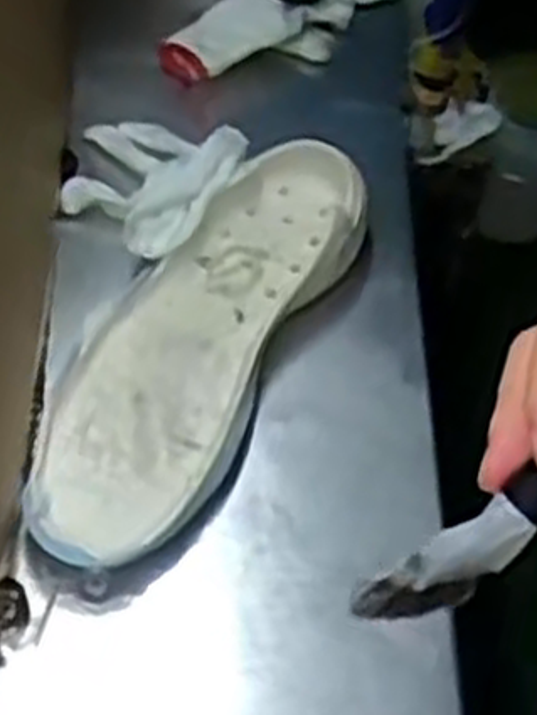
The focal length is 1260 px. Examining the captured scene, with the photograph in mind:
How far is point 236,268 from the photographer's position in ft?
2.342

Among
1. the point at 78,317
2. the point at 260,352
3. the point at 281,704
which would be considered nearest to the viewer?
the point at 281,704

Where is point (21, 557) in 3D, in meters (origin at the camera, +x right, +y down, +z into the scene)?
(-0.121, 0.097, 0.620)

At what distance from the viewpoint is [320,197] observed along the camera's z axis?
0.733m

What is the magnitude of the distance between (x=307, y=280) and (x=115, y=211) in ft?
0.440

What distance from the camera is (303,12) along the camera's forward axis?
82.7 centimetres

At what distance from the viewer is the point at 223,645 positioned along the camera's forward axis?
0.619 m

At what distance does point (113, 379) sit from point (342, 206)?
0.543 ft

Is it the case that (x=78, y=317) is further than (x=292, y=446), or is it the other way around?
(x=78, y=317)

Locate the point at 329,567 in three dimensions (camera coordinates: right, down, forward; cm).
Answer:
(3.0, 10.5, 64.8)

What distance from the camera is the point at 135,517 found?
63.1cm

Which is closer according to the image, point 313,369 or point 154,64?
point 313,369

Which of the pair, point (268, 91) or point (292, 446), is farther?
point (268, 91)

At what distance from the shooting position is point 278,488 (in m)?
0.673

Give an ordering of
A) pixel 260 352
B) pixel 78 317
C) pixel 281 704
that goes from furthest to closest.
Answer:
1. pixel 78 317
2. pixel 260 352
3. pixel 281 704

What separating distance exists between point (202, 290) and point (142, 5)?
0.310m

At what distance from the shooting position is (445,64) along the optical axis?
795 mm

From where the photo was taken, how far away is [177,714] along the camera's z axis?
1.984 ft

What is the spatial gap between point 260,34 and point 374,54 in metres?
0.107

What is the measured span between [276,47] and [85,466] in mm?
335

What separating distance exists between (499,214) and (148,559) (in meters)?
0.441

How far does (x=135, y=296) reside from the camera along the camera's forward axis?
0.695 m

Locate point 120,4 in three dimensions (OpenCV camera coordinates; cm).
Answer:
(-11.1, -26.4, 92.0)
